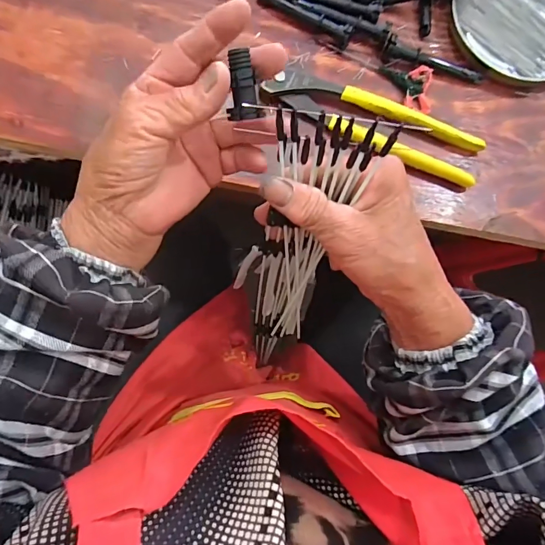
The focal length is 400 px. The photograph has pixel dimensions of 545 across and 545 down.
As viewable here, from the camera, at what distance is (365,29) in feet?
1.190

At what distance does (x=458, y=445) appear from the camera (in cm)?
26.2

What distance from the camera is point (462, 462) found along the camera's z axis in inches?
10.29

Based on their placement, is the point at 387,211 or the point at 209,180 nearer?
the point at 387,211

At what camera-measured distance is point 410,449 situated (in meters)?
0.281

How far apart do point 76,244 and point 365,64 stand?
0.980ft

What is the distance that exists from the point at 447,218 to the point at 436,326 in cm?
14.9

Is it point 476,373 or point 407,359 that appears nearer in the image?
point 476,373

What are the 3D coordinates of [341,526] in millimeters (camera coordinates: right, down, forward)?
(37, 135, 212)

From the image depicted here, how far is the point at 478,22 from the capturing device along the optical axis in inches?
15.21

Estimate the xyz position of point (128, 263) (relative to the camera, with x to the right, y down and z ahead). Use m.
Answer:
(-0.094, -0.006, 0.260)

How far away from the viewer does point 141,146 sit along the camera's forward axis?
0.729 feet

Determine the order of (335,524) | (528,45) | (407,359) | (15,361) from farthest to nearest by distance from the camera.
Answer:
(528,45), (407,359), (15,361), (335,524)

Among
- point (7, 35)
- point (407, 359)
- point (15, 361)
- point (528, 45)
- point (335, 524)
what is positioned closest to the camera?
point (335, 524)

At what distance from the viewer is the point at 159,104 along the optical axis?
22.1 cm

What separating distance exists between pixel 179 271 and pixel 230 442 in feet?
1.137

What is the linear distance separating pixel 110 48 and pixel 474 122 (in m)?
0.337

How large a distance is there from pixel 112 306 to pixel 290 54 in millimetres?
281

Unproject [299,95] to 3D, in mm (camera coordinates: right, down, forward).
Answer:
(24, -156, 352)

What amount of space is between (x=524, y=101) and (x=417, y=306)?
0.902 feet

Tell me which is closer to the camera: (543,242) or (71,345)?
(71,345)

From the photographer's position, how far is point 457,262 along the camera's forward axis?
994 mm

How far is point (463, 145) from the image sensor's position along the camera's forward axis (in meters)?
0.359
